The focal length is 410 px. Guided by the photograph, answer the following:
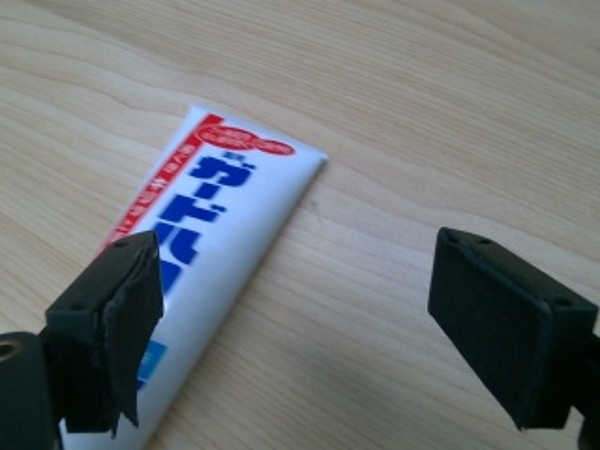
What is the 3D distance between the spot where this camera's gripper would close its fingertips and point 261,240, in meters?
0.037

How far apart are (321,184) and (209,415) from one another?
9.5cm

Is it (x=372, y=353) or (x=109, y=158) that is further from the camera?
(x=109, y=158)

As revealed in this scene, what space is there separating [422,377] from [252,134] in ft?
0.358

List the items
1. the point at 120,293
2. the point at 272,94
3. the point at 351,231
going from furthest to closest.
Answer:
the point at 272,94 → the point at 351,231 → the point at 120,293

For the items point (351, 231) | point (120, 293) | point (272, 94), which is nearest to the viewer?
point (120, 293)

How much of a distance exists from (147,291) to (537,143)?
0.171m

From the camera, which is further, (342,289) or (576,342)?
(342,289)

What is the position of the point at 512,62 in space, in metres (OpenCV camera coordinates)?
(0.098, -0.075, 0.197)

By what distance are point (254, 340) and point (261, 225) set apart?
1.60 inches

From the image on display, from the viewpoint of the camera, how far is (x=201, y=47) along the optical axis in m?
0.195

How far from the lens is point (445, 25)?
8.08 inches

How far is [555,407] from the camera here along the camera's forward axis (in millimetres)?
73

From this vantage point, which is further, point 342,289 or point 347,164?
point 347,164

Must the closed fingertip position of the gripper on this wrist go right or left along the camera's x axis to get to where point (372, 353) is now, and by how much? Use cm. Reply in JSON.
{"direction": "right", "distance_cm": 2.6}

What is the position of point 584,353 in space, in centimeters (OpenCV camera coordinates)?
(4.5, 2.1, 7.0)

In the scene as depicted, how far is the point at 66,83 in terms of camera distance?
0.605ft

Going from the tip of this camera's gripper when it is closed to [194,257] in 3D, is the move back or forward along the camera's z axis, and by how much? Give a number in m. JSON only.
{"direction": "forward", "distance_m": 0.024}

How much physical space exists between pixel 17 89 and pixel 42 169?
0.050m

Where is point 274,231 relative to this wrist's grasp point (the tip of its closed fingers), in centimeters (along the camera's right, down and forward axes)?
(-0.8, -0.4, 4.0)

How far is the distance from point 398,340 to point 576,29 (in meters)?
0.176

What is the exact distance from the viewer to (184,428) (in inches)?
5.17

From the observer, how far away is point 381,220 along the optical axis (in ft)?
0.536

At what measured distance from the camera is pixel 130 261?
0.078 meters

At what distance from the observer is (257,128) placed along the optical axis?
0.550 feet

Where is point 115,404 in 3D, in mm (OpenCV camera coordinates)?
(-31, 30, 66)

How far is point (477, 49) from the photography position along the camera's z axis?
0.200 meters
